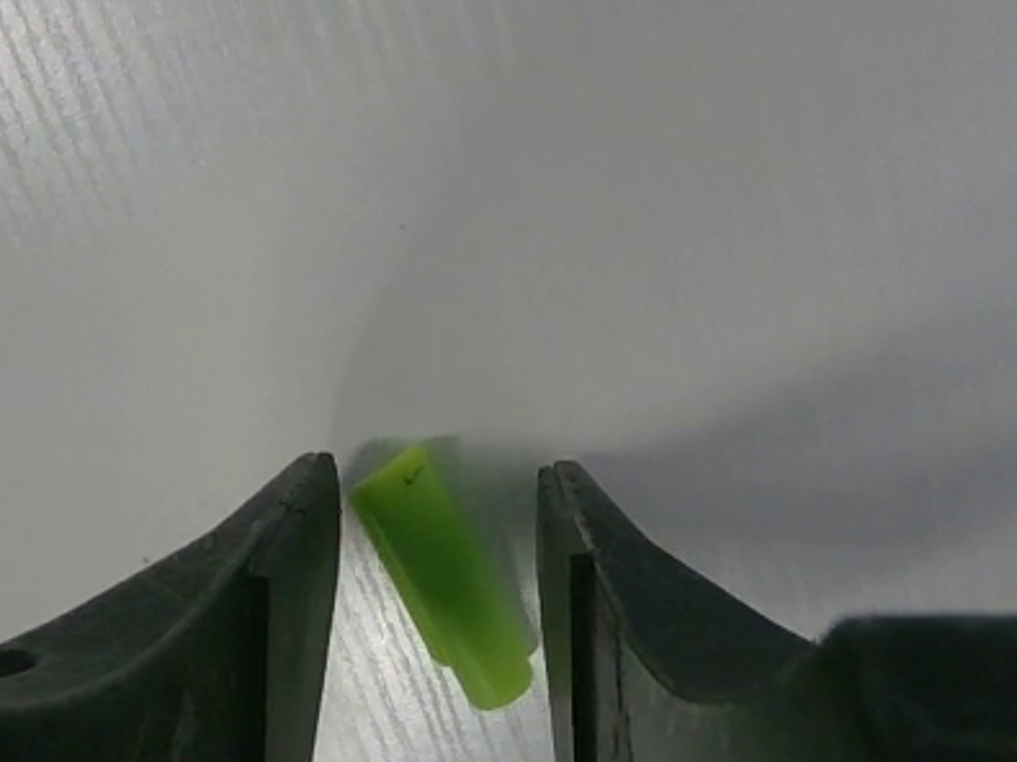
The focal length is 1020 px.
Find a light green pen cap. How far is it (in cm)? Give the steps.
Location: (444, 572)
Endpoints: (386, 468), (511, 702)
Span in pixels = √((511 − 386)² + (702 − 468)²) = 265 px
Actual span ≈ 4.2 cm
Distance = focal length × actual span / span in pixels = 1020 × 4.2 / 265 = 16.2 cm
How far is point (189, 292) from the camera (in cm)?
15.0
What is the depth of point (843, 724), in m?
0.04
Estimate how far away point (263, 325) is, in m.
0.15
